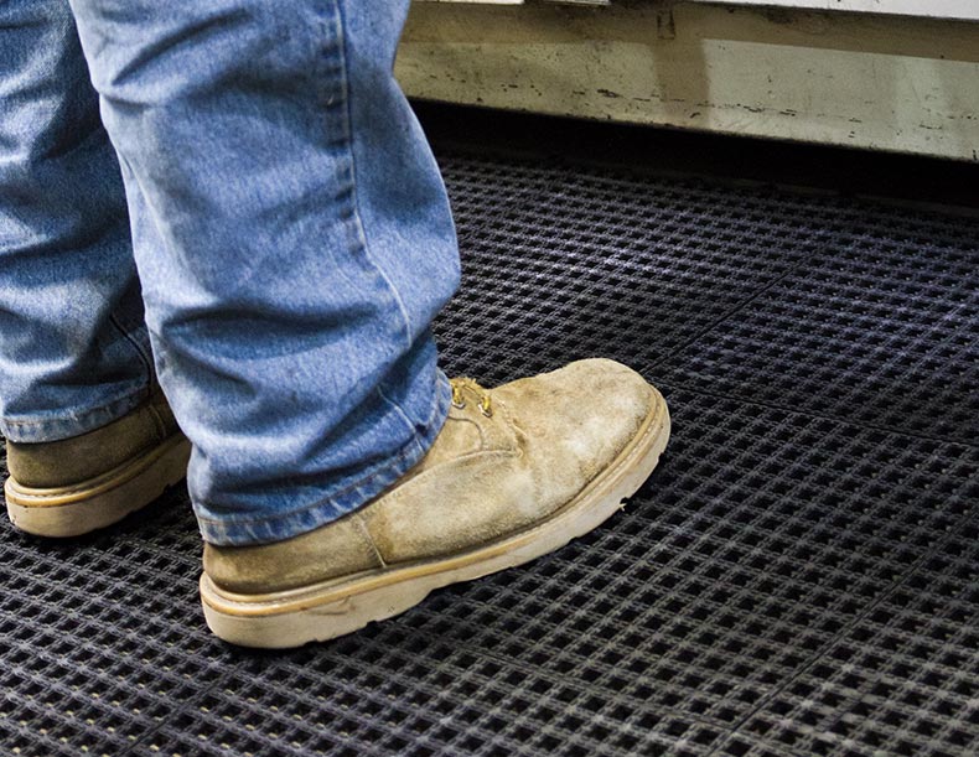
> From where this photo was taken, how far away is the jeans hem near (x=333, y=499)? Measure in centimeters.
130.3 cm.
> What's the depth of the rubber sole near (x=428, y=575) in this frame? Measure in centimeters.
135.3 cm.
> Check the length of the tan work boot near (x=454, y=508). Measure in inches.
11.6 in.
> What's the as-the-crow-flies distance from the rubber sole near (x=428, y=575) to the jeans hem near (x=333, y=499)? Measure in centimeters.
8.6 cm.
